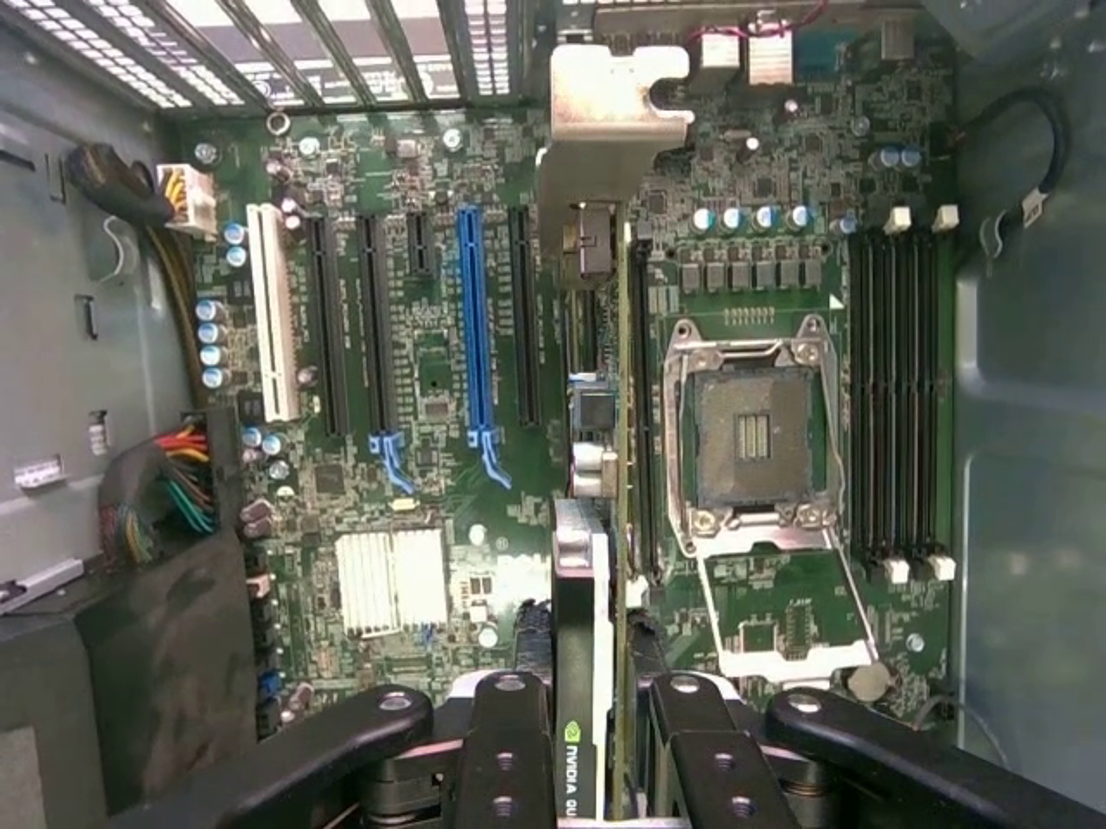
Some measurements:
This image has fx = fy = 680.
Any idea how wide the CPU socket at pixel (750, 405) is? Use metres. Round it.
0.08 metres
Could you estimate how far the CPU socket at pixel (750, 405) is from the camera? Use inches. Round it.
11 inches
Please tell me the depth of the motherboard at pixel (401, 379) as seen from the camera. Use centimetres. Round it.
29 centimetres
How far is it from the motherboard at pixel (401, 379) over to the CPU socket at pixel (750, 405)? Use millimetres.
149 millimetres
